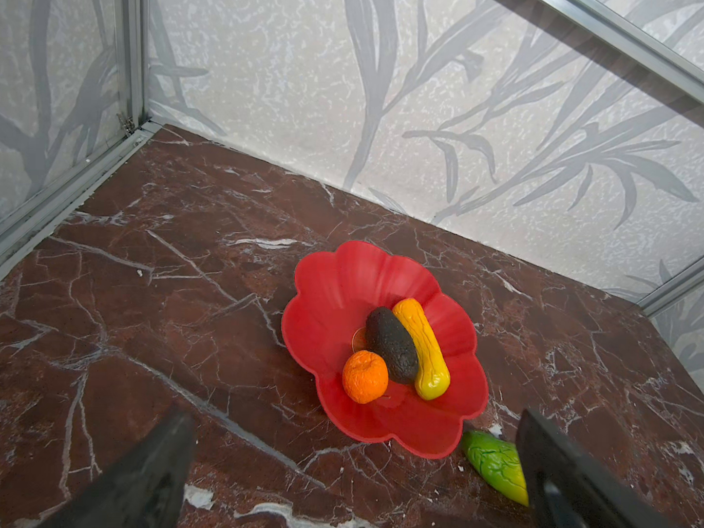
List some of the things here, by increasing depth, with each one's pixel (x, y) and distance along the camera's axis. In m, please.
1. green yellow vegetable: [497, 460], 0.330 m
2. orange tangerine: [365, 378], 0.336 m
3. yellow squash: [432, 379], 0.368 m
4. dark avocado: [386, 336], 0.374 m
5. red bowl: [337, 291], 0.435 m

